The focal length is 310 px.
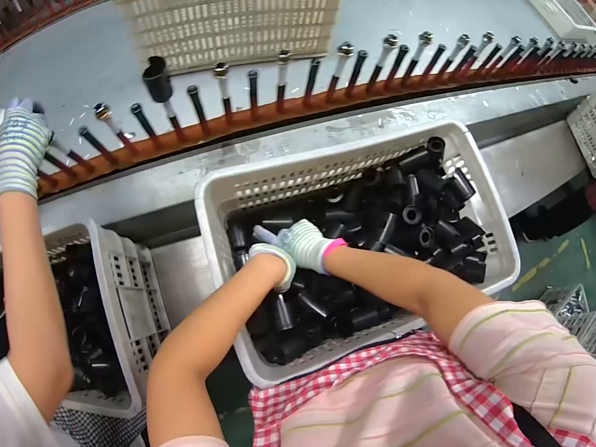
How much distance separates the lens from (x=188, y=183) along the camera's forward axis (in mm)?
564

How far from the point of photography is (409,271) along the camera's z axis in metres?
0.40

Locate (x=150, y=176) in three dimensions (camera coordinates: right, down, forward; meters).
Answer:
(-0.295, -0.087, 0.559)

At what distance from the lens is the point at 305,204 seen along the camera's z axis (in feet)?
2.26

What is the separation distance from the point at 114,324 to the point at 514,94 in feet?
3.74

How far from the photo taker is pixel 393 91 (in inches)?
25.15

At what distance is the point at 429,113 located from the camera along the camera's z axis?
661 mm

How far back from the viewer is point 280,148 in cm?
60.8

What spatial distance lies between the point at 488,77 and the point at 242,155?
2.409ft

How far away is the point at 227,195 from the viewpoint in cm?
56.5

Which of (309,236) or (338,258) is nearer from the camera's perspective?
(338,258)

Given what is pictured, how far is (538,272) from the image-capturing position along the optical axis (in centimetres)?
146.6

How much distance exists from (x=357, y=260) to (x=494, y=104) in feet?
2.09

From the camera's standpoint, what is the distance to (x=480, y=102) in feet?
2.27

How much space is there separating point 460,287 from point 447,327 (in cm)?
5.2

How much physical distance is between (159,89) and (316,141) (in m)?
0.33

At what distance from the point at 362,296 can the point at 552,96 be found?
3.196ft

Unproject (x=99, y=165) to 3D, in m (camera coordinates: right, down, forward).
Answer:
(-0.406, -0.104, 0.525)

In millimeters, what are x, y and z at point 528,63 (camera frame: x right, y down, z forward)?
(735, -472, 669)
